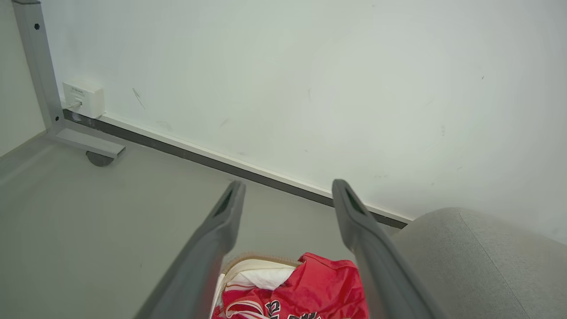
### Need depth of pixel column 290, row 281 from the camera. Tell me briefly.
In this image, the depth of pixel column 290, row 281 is roughly 44.2 cm.

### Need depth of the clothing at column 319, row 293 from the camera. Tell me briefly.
In this image, the depth of the clothing at column 319, row 293 is roughly 42.9 cm.

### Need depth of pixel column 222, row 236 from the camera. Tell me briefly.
In this image, the depth of pixel column 222, row 236 is roughly 8.0 cm.

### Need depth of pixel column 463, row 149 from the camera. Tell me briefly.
In this image, the depth of pixel column 463, row 149 is roughly 69.4 cm.

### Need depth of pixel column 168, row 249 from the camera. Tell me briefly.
In this image, the depth of pixel column 168, row 249 is roughly 53.3 cm.

